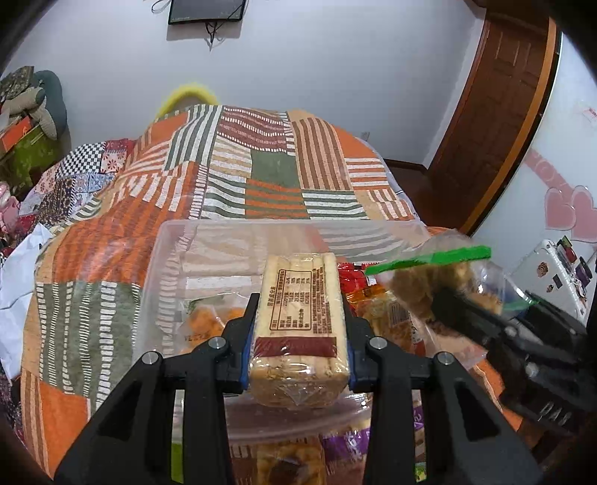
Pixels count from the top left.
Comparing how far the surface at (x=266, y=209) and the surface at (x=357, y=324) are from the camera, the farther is the surface at (x=266, y=209).
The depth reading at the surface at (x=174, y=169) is 35.3cm.
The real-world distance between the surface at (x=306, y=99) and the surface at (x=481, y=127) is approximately 144.7cm.
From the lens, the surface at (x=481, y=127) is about 125.5cm away.
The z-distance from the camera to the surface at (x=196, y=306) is 15.3cm.
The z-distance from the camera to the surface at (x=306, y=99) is 126.7cm.
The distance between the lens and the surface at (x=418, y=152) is 188.7cm.
